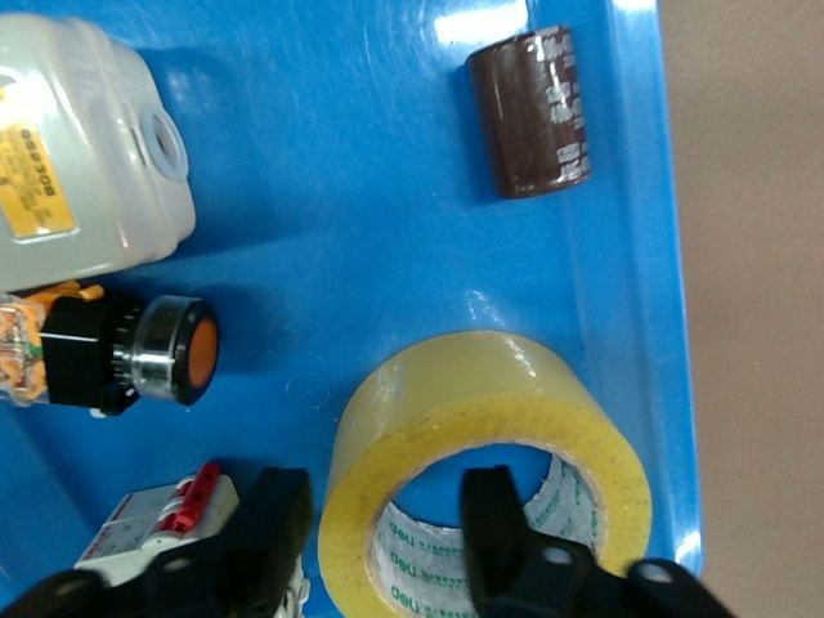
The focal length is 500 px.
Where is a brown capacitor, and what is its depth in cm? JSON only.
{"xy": [531, 115], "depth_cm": 13.7}
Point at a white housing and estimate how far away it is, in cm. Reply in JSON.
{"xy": [77, 161], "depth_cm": 11.1}
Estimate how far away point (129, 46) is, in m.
0.138
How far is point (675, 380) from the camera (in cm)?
16.7
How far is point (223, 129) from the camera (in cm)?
15.7
